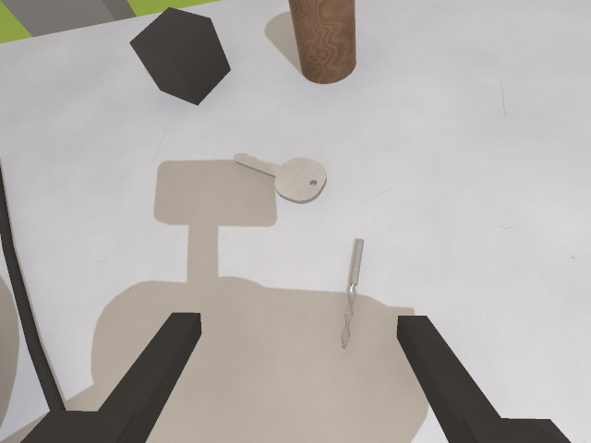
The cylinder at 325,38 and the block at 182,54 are 0.087 m apart.
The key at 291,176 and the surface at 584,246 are 0.140 m apart.
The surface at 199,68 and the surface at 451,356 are 0.215 m apart.
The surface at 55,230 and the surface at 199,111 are 0.116 m apart.
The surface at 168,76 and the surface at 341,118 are 0.117 m apart.
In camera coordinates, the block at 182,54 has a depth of 0.210 m.
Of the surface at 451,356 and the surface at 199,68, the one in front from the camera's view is the surface at 451,356.
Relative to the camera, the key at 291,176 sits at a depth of 0.191 m.
